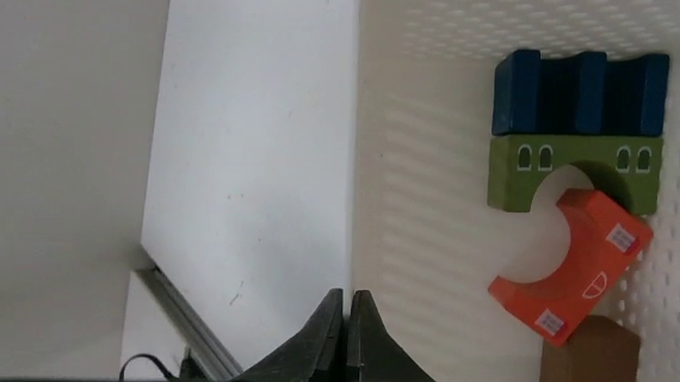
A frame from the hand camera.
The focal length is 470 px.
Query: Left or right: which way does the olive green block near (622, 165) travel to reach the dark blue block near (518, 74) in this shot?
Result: Left.
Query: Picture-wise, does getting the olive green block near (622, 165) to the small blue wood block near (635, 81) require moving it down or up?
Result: Up.
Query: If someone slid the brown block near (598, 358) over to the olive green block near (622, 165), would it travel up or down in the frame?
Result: Up.
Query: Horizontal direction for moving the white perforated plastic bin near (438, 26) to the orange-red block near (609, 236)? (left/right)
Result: Right.
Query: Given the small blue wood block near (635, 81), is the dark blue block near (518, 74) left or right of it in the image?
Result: Left.
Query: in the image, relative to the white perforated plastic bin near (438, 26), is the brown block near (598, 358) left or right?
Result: Right.
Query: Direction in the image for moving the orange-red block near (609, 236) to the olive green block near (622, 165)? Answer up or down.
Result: Up.
